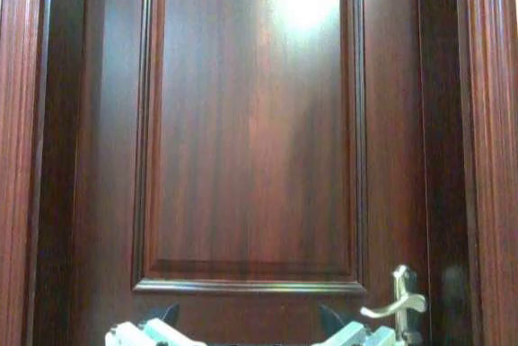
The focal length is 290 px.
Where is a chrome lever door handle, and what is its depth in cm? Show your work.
Location: (415, 301)
Endpoints: (360, 311), (426, 301)
Size in the image = √((426 − 360)² + (311 − 301)²) = 67 px
Physical size ≈ 11.5 cm
Distance = focal length × physical size ÷ size in the image = 290 × 11.5 ÷ 67 = 49.8 cm
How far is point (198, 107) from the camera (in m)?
0.577
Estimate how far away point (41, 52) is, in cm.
47.5
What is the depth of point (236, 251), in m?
0.552
